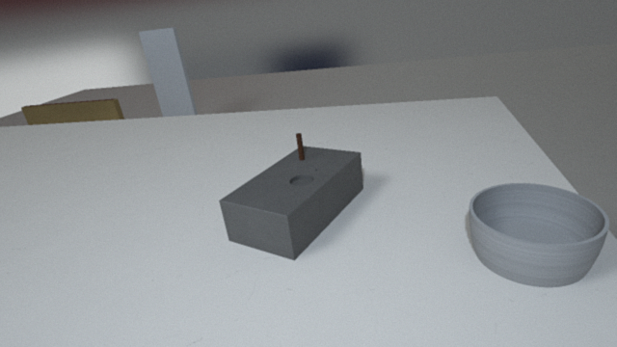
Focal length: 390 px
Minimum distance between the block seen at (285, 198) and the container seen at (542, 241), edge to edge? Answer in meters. 0.14
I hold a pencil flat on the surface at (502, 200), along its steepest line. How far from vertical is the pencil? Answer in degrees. 6
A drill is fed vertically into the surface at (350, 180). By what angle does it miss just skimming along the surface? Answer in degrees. 0
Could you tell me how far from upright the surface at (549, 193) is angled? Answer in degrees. 3
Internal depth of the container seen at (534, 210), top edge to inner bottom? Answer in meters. 0.04
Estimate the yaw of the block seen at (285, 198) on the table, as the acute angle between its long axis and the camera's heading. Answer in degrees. 35
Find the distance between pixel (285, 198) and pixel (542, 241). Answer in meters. 0.24
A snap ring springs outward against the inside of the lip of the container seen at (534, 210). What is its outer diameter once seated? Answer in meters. 0.10
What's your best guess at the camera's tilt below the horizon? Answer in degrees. 25
